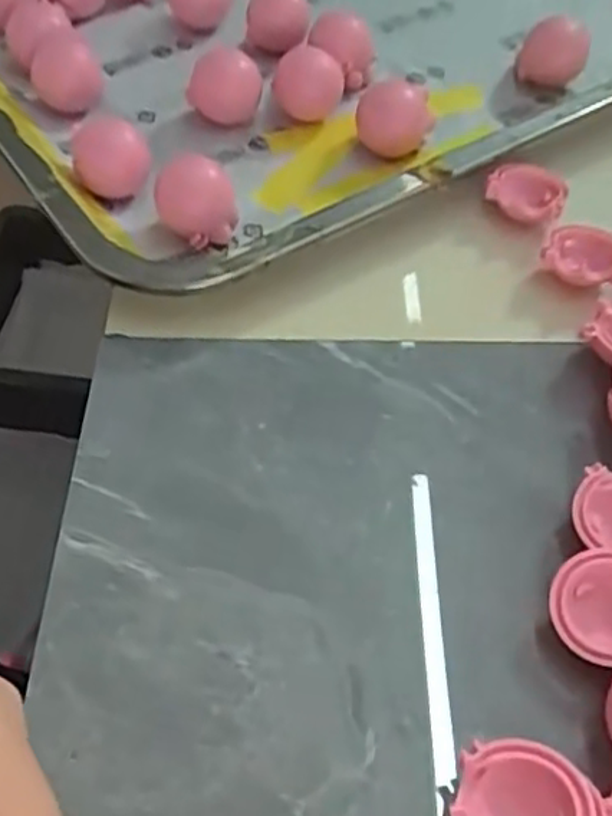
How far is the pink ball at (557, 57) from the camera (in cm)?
38.0
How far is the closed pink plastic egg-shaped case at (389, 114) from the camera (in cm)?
35.3
